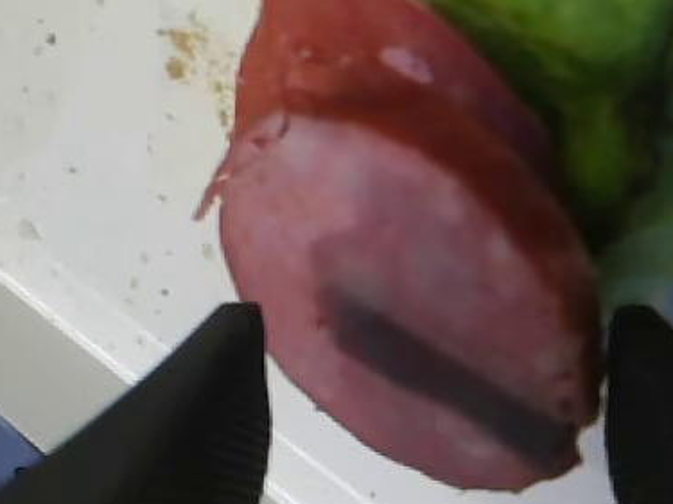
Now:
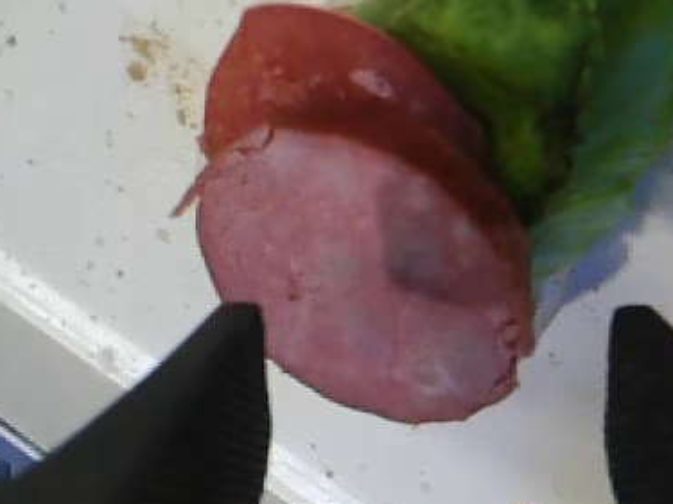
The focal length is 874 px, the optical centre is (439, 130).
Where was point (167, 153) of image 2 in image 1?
[208, 158]
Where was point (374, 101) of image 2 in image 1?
[409, 86]
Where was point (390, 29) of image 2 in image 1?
[434, 0]
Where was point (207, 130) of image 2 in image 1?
[236, 124]
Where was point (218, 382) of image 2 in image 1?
on the gripper
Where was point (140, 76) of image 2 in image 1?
[179, 73]
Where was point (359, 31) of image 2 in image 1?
[391, 0]
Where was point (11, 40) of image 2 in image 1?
[51, 38]
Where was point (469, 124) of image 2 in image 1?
[532, 113]
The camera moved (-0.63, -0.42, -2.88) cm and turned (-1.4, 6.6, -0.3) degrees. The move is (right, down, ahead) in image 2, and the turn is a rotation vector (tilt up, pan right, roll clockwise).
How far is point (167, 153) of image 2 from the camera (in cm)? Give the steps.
Same point in image 1: (208, 158)
Lens distortion: small
Without the rotation = (208, 158) rotated by (1.4, -6.6, 0.3) degrees = (96, 136)
Parallax in x = 96 - 167 = -71 px
Pixels from centre = 96 - 439 = -343 px
Depth = (focal length · move right - pixels from centre · move ahead) / parallax = (874 · (-0.63) - (-343) · (-2.88)) / (-71) = (-550.62 - 987.84) / (-71) = -1538.46 / (-71) = 21.7 cm
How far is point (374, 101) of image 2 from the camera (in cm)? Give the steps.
Same point in image 1: (409, 86)
Lens distortion: small
Without the rotation = (409, 86) rotated by (1.4, -6.6, 0.3) degrees = (308, 64)
Parallax in x = 308 - 374 = -66 px
Pixels from centre = 308 - 439 = -131 px
Depth = (focal length · move right - pixels from centre · move ahead) / parallax = (874 · (-0.63) - (-131) · (-2.88)) / (-66) = (-550.62 - 377.28) / (-66) = -927.9 / (-66) = 14.1 cm
